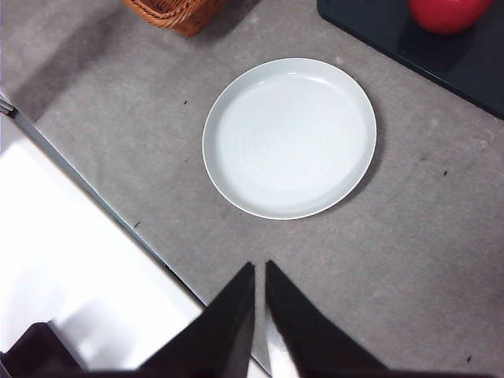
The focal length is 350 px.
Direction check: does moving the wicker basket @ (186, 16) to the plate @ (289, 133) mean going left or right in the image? right
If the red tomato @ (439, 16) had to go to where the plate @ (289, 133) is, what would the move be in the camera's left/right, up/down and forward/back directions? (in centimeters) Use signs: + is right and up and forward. (-14.4, -10.8, 4.4)
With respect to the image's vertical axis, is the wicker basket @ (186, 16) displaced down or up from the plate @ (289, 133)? up
